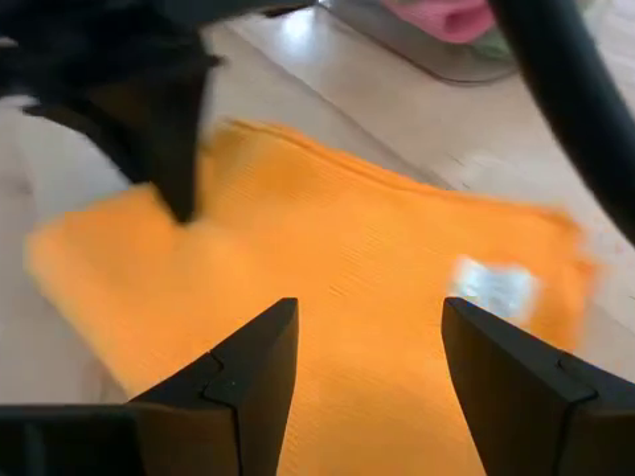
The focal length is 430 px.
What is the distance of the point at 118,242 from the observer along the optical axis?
0.208 m

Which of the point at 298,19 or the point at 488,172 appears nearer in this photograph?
the point at 488,172

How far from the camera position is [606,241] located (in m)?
0.189

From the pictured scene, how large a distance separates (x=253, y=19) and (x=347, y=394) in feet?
1.233

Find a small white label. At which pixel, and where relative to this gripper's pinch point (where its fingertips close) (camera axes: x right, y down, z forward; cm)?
[496,286], offset (5.9, 0.1, 6.6)

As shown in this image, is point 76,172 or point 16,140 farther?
point 16,140

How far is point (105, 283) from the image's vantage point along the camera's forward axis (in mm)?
198

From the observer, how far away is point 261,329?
3.29 inches

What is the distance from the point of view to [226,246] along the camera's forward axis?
0.212 m

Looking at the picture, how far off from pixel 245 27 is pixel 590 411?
42.1cm

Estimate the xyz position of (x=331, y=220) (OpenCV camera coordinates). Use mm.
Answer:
(7, -9, 210)

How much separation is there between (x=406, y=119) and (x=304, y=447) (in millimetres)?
203

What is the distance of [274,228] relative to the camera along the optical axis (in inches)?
8.39

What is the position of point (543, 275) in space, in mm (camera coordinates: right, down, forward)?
(96, 16, 176)

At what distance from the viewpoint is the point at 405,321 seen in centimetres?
16.9

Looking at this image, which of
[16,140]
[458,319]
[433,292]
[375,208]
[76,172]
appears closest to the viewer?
[458,319]

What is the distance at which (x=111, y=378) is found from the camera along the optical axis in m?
0.169

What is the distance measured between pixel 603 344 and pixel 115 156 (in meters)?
0.222
